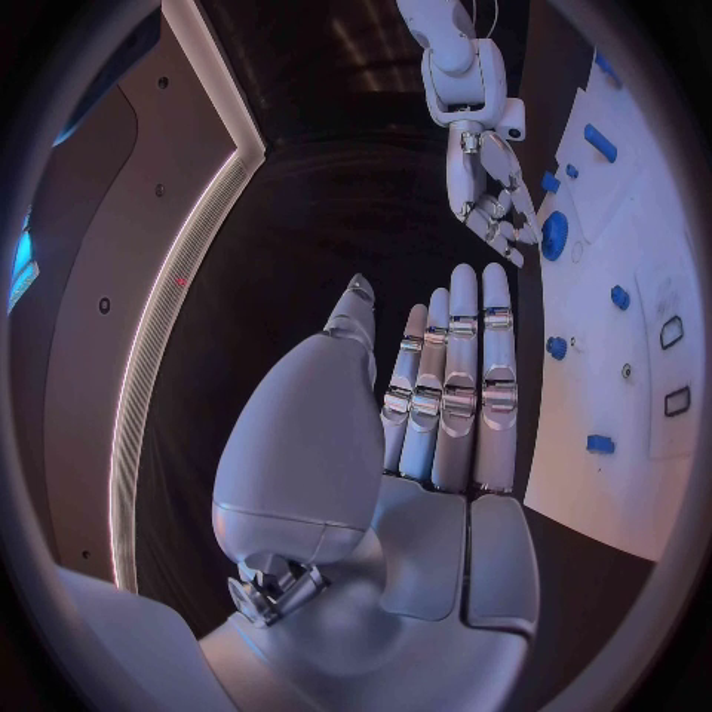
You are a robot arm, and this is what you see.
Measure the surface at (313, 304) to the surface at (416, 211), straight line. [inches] 19.3 in
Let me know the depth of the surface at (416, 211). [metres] 0.692 m
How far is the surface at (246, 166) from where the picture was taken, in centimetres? 111.1 cm
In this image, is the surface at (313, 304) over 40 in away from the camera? No
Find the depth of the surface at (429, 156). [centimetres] 79.0 cm
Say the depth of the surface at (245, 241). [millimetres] 904 mm
